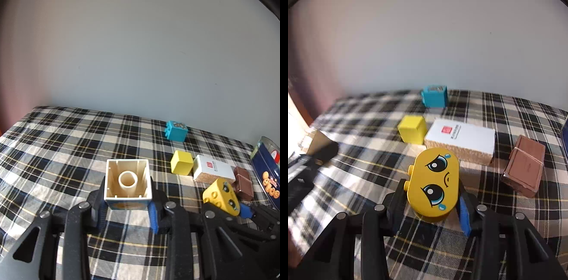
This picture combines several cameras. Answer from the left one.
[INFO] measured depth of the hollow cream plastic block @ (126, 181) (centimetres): 10
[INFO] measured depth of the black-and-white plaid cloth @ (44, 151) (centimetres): 18
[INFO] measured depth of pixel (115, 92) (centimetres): 31
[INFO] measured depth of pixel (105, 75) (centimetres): 29
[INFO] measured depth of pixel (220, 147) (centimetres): 29
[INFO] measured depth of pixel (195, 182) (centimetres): 19
